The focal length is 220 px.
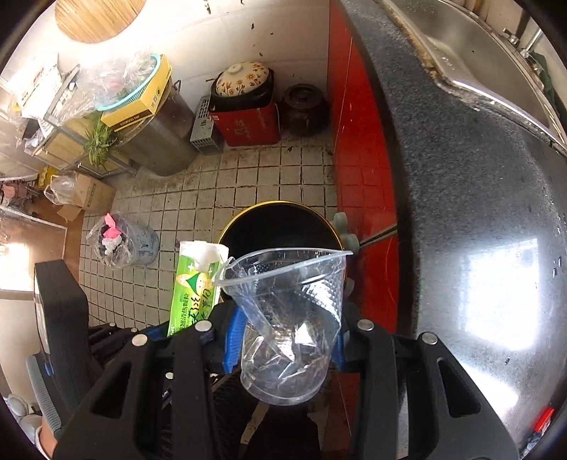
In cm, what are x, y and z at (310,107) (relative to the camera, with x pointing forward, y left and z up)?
(75.4, -10.0, 49.8)

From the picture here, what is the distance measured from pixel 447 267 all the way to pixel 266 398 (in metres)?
0.124

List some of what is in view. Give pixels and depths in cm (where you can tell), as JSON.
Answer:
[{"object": "dark stone counter", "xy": [478, 177]}, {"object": "crumpled clear plastic cup", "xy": [291, 301]}, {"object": "carton", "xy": [193, 294], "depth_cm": 19.8}]

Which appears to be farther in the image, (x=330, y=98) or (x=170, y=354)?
(x=330, y=98)

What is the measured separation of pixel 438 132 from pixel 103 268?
154.5 cm

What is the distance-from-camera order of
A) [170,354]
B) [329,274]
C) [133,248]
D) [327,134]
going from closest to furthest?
1. [170,354]
2. [329,274]
3. [133,248]
4. [327,134]

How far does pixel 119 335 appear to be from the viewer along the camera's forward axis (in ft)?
0.477

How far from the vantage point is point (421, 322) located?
0.321 feet

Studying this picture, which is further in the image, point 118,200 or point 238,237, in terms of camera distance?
point 118,200

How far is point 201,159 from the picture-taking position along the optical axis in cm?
100.2

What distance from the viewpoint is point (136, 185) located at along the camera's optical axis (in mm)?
1042

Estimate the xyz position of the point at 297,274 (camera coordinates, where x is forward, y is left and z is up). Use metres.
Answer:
(0.084, -0.005, -0.016)

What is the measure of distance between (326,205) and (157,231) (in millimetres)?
827

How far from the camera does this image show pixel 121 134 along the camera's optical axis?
63.3 centimetres

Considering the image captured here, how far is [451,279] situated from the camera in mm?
99

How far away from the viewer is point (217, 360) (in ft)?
0.215

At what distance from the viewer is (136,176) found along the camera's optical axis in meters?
1.054

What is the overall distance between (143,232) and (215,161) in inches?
19.01
